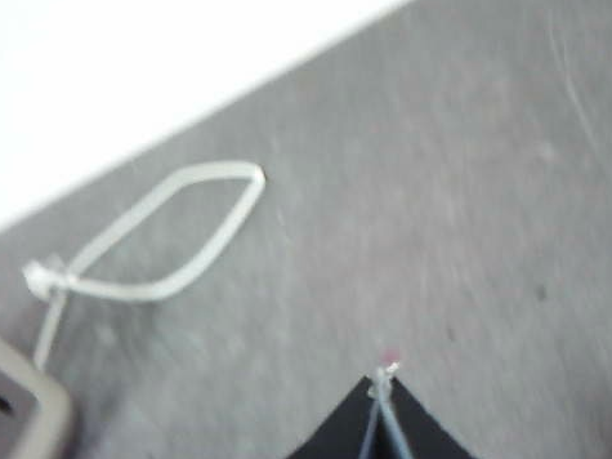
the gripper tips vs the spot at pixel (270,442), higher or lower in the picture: Higher.
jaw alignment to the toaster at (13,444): Left 21.6 cm; down 13.9 cm.
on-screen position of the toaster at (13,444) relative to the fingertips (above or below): Below.
